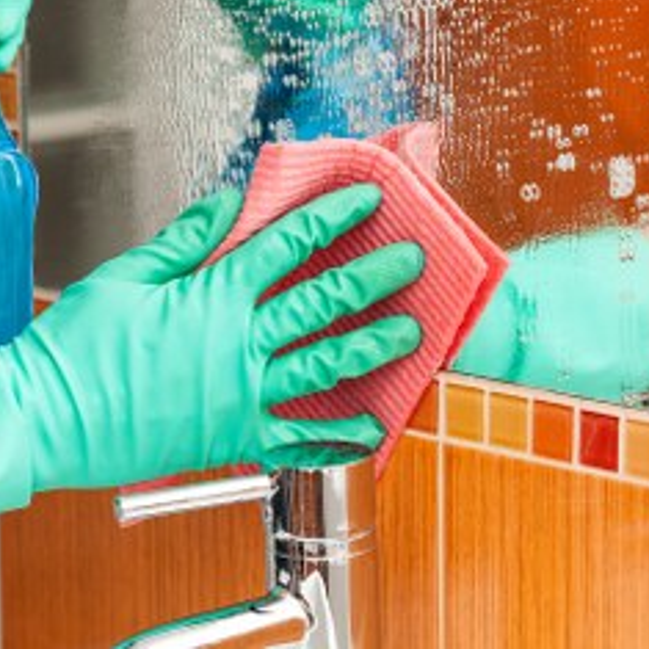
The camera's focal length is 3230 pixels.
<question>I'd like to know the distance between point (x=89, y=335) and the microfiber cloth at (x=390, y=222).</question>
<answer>0.14 metres</answer>
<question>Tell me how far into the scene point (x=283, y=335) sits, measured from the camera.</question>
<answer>1.42 metres</answer>
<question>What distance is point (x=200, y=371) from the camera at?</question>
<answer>1.42 metres</answer>
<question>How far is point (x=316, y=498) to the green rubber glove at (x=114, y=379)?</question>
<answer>0.10 metres</answer>
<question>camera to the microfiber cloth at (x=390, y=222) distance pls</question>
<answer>1.45 metres</answer>
